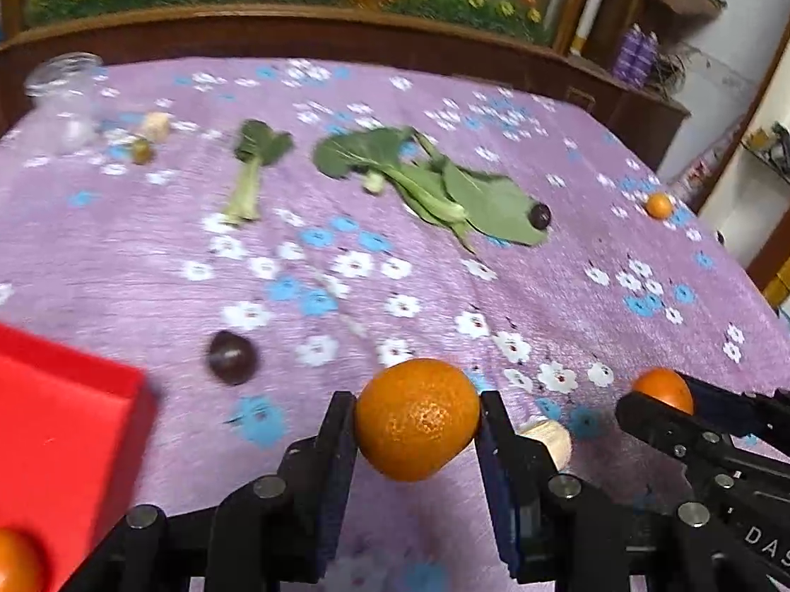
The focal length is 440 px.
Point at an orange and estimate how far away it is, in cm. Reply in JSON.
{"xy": [416, 415], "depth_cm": 10.3}
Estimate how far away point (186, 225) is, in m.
0.28
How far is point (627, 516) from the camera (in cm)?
7.0
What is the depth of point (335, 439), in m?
0.10
